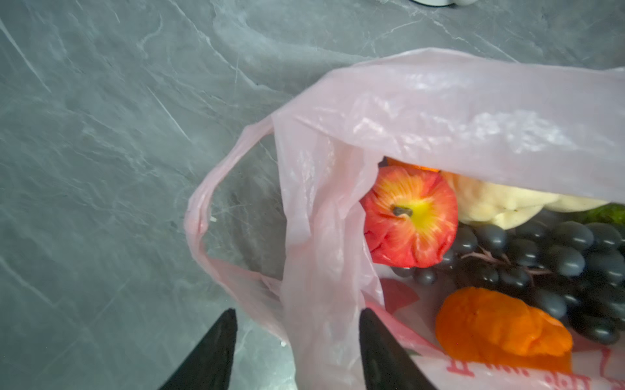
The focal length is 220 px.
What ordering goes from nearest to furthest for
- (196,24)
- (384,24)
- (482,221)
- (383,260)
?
(383,260) → (482,221) → (196,24) → (384,24)

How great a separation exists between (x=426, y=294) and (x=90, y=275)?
0.26 m

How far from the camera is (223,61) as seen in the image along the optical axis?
0.21m

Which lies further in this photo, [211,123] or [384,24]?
[384,24]

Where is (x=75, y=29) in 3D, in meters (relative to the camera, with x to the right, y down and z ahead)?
(-0.210, -0.148, 0.204)

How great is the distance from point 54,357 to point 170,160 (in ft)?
0.48

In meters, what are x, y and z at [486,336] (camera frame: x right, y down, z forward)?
(0.112, 0.078, 0.131)

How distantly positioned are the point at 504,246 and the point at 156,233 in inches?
10.22

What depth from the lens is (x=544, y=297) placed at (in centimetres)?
13.7

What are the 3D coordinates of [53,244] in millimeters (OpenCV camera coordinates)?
(-184, 33, 163)

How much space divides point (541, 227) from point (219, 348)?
22.4 cm

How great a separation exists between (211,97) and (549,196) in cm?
26.2

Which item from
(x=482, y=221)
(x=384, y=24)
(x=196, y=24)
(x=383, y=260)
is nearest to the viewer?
(x=383, y=260)

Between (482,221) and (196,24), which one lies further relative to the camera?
(196,24)

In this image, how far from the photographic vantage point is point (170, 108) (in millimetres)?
195

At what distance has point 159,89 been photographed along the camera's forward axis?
0.651 feet

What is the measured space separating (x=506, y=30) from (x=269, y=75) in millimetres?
286

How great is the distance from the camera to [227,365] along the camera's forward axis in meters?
0.08

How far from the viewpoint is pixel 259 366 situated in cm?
15.8

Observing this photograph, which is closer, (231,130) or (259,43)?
(231,130)

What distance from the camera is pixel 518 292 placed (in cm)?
14.7

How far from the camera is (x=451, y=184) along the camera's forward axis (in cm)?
15.2

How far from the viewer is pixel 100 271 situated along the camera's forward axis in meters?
0.16
